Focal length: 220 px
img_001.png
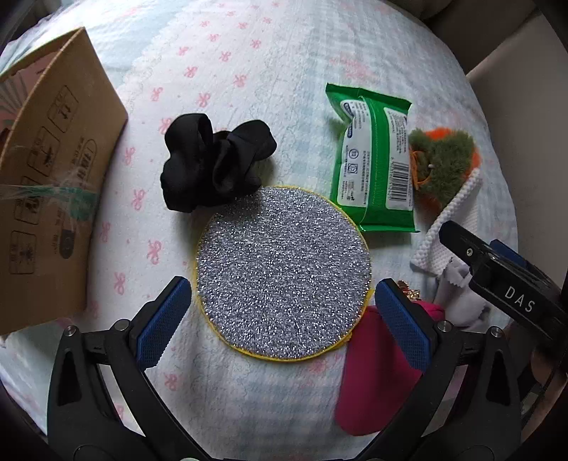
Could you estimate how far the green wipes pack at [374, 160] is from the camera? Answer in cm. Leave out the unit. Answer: 12.9
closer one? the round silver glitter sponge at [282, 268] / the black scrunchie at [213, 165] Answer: black scrunchie
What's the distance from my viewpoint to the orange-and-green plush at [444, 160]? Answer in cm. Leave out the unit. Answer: 12.5
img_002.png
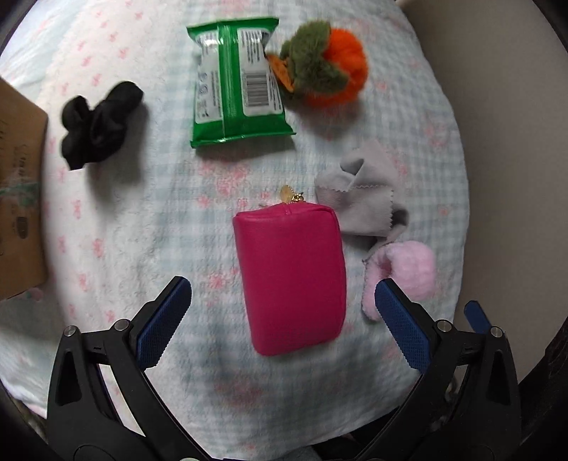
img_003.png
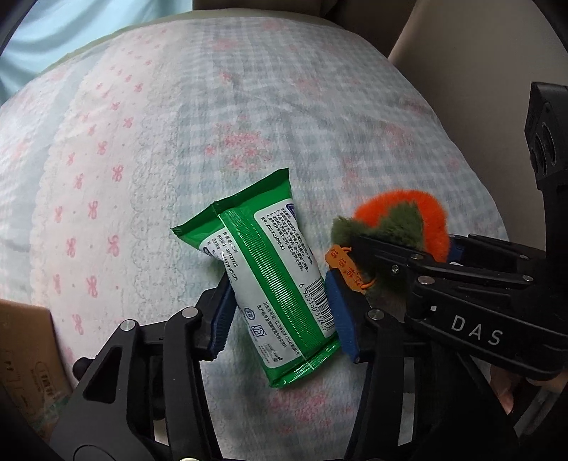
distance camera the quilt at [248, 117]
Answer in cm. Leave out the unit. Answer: 17.7
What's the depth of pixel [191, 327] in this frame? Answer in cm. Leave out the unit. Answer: 7.0
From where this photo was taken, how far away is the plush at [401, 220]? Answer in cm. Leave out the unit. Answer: 9.9
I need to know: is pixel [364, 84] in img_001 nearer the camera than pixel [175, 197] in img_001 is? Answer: no
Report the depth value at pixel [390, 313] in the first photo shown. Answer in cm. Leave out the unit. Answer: 8.9
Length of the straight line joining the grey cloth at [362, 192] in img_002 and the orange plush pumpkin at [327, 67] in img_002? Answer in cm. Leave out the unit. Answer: 9.0
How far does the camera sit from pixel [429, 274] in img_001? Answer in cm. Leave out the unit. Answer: 15.1
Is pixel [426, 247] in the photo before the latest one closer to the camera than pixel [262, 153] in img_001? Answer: no
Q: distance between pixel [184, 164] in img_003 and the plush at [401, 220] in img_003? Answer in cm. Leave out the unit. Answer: 14.9
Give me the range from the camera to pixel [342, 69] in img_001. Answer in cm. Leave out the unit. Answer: 18.1
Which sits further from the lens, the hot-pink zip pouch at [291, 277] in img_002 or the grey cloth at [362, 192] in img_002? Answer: grey cloth
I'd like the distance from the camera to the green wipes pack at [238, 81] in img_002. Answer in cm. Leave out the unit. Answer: 12.2
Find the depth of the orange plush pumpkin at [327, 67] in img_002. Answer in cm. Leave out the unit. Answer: 12.0
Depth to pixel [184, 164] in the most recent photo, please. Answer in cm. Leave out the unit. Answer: 14.9
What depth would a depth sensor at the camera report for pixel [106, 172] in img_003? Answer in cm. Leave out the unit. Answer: 13.4
